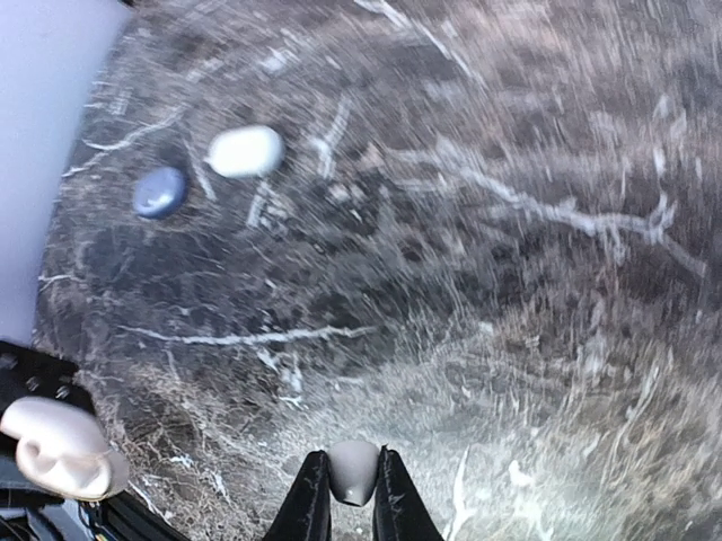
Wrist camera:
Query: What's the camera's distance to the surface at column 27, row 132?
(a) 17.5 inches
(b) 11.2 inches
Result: a
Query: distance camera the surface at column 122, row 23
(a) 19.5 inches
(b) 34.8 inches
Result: a
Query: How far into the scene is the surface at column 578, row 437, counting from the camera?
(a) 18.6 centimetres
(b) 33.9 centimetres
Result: a
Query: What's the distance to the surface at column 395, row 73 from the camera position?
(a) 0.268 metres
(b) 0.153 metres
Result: a
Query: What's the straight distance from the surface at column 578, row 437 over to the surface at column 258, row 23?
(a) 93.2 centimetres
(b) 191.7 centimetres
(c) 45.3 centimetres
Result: c
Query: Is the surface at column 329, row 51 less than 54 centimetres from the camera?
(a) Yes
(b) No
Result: a
